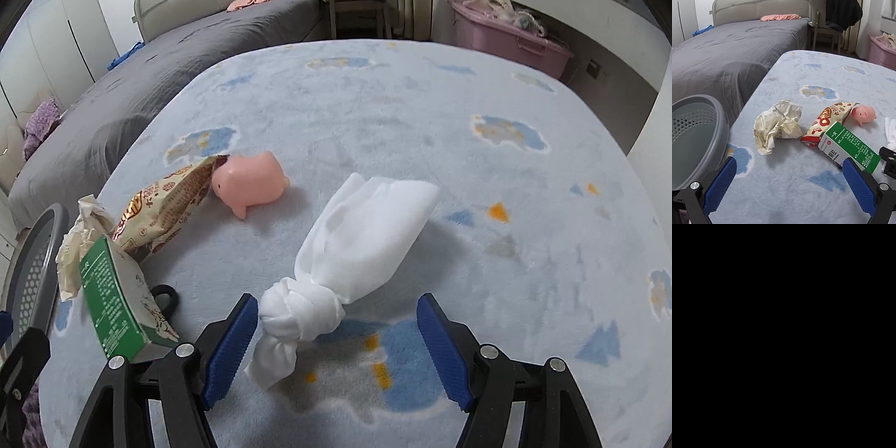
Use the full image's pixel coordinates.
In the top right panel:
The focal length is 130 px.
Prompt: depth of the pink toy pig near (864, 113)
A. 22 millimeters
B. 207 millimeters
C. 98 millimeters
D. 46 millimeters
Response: B

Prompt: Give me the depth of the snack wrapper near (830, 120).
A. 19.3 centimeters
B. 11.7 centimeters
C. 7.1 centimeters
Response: A

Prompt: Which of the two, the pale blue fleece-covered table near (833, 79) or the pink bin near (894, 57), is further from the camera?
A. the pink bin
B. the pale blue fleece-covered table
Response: A

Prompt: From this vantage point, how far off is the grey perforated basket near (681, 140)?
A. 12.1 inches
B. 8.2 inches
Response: A

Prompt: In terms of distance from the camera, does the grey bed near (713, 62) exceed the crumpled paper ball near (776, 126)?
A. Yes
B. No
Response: A

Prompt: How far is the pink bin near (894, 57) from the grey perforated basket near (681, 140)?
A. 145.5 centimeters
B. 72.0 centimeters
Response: A

